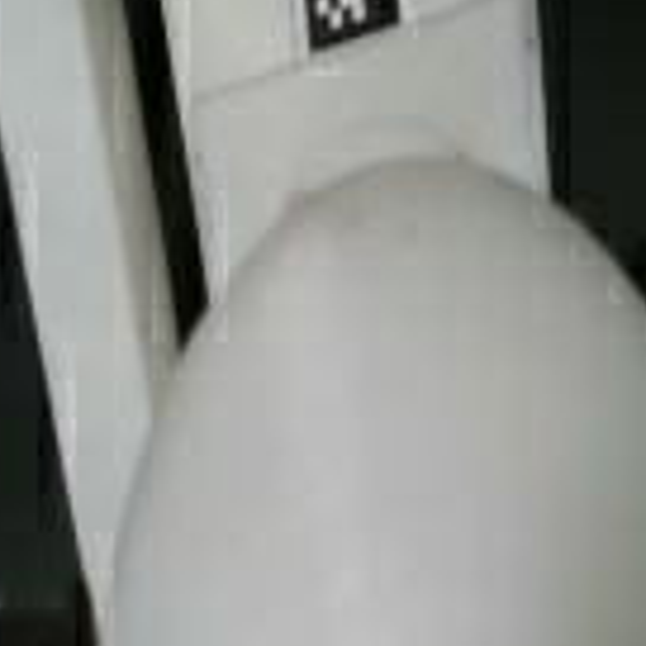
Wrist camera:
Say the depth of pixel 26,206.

Approximately 16.6 centimetres.

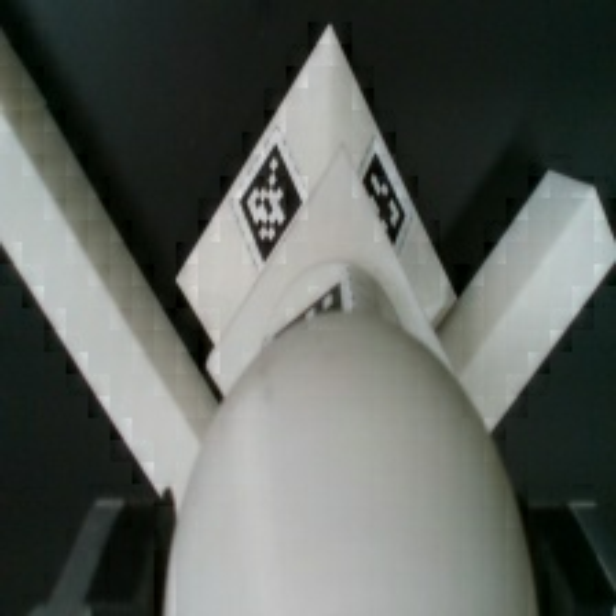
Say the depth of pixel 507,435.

Approximately 21.4 centimetres.

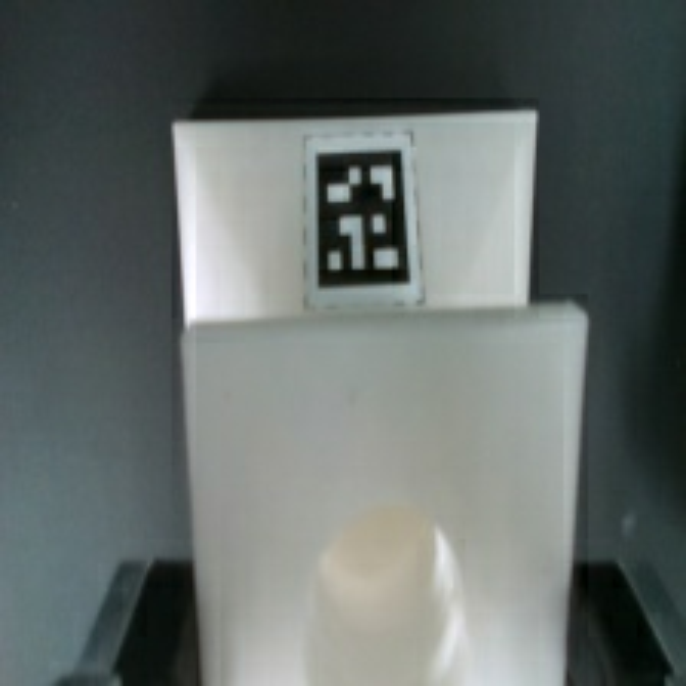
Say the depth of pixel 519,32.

Approximately 12.5 centimetres.

